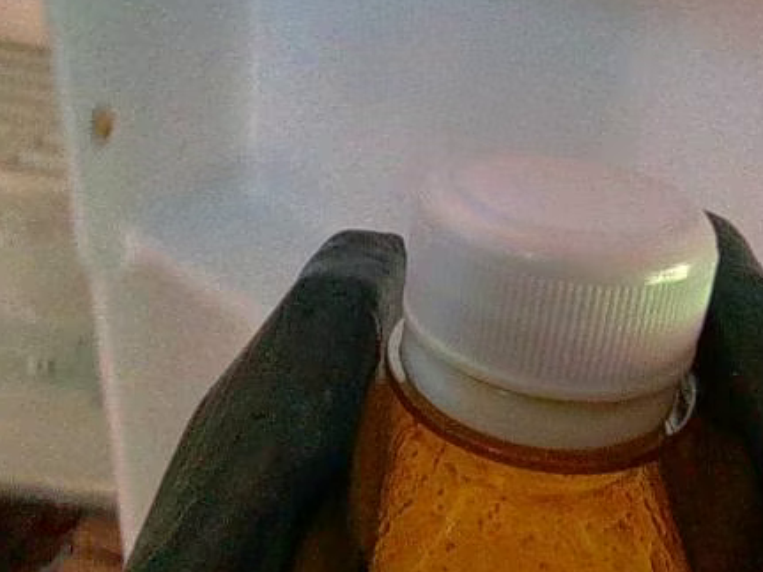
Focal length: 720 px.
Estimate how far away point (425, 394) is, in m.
0.068
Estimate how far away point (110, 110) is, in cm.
27.2
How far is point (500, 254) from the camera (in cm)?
6.1
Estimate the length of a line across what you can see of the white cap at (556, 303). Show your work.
Actual size ≈ 2.7 cm
Endpoints: (408, 274), (698, 332)
Size in the image = √((698 - 408)² + (332 - 274)²) = 296 px
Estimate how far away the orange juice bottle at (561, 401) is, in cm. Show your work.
Actual size ≈ 3.1 cm
Endpoints: (370, 398), (692, 404)
Size in the image = √((692 - 370)² + (404 - 398)²) = 322 px
Depth = focal length × actual size / size in the image = 720 × 3.1 / 322 = 6.9 cm
